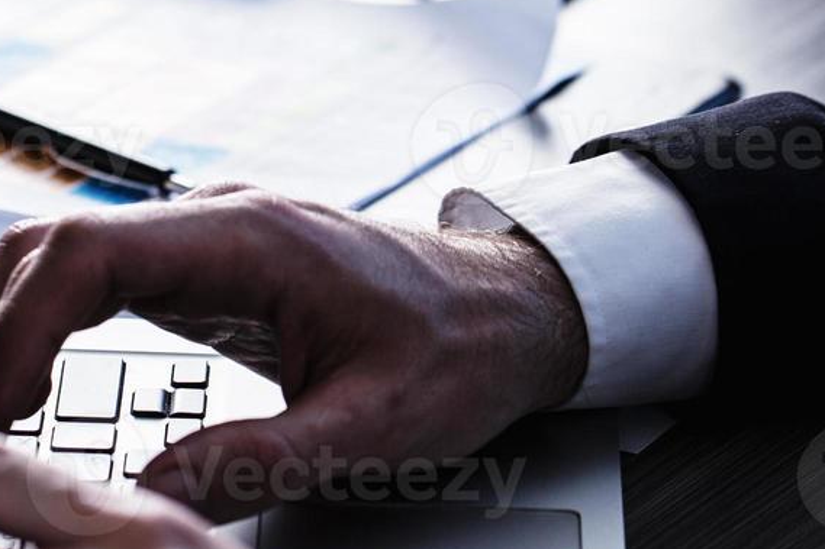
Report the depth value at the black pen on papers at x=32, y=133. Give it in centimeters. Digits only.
116
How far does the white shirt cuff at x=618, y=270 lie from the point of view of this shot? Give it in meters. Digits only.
1.02
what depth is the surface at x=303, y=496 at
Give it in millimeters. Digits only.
972
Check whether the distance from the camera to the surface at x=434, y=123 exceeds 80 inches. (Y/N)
N
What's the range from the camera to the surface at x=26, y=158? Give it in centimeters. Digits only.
115
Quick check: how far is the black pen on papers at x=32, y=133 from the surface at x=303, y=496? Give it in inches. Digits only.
9
